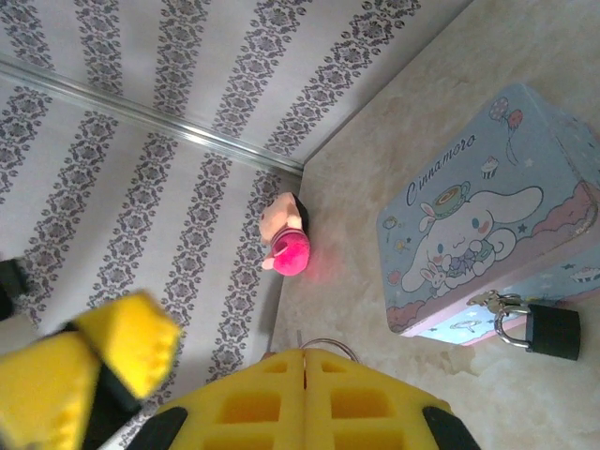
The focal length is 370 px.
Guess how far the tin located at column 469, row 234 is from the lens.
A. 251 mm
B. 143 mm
A
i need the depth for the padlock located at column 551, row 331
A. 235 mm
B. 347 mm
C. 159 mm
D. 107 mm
A
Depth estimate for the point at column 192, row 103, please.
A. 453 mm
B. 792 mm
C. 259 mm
B
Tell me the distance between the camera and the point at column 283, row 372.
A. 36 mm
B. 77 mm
B
